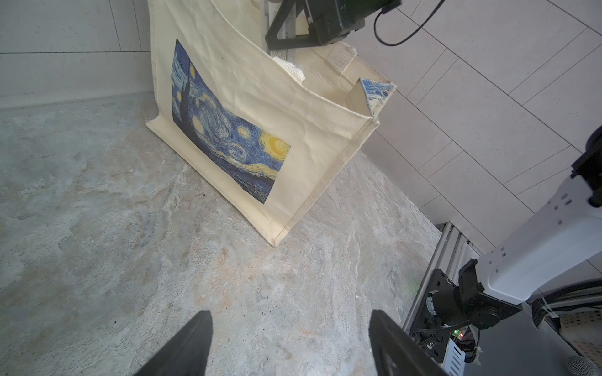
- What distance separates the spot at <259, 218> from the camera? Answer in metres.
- roughly 0.399 m
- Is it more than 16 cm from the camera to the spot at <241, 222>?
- yes
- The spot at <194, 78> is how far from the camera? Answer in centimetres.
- roughly 30.1 cm
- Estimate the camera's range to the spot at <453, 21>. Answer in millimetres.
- roughly 483 mm
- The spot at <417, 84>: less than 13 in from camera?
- no
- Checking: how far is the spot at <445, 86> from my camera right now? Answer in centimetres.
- roughly 53.8 cm
